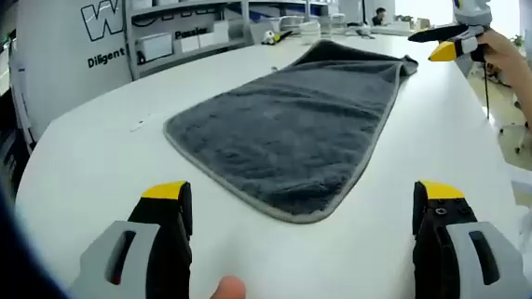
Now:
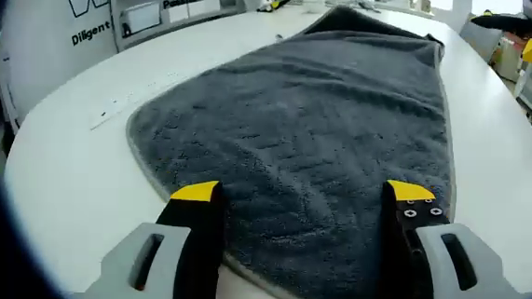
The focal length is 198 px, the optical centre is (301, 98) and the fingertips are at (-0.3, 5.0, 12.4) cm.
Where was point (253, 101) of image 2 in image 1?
[249, 112]
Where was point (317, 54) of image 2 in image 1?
[298, 81]
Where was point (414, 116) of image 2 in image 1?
[352, 118]
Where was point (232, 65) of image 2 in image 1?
[236, 90]
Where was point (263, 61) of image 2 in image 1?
[258, 88]
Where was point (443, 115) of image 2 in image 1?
[379, 116]
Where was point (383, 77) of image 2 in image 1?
[343, 94]
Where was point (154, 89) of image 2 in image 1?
[180, 105]
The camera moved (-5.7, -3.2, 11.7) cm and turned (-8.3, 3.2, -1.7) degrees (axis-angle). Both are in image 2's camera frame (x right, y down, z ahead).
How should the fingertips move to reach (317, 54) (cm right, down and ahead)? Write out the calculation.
Same point in image 1: (298, 81)
Lens distortion: small
Without the rotation = (298, 81) rotated by (8.3, -3.2, 1.7) degrees = (288, 51)
Shift in x = 288 - 317 = -29 px
Pixels from centre = 288 - 301 = -13 px
Depth = (focal length * move right - pixels from centre * move ahead) / shift = (198 * (-5.7) - (-13) * 11.7) / (-29) = (-1128.6 - (-152.1)) / (-29) = -976.5 / (-29) = 33.7 cm
Right of the camera ~ 2.8 cm
Down from the camera ~ -7.7 cm
From the fingertips = (right, down, depth) - fingertips = (2.8, -7.7, 33.7) - (-0.3, 5.0, 12.4) = (3.1, -12.7, 21.3) cm
Between the fingers? no
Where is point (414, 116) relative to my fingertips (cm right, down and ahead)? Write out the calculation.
Same point in image 1: (352, 118)
Lens distortion: too large to triangulate
Depth by eye ~ 18.5 cm
Right of the camera ~ 12.0 cm
Down from the camera ~ 1.9 cm
From the fingertips = (right, down, depth) - fingertips = (12.0, 1.9, 18.5) - (-0.3, 5.0, 12.4) = (12.3, -3.1, 6.1) cm
Between the fingers? no
